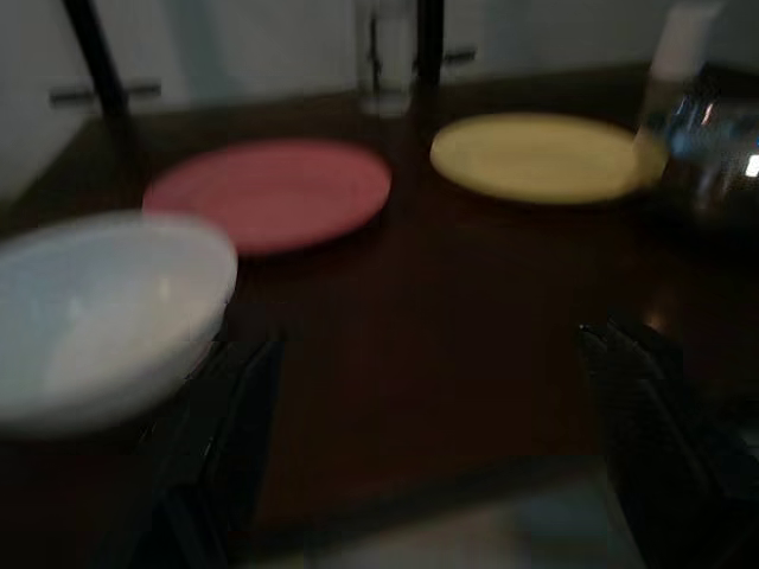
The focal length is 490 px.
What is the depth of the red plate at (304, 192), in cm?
40.9
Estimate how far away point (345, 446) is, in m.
0.219
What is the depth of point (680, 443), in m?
0.070
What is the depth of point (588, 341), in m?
0.103
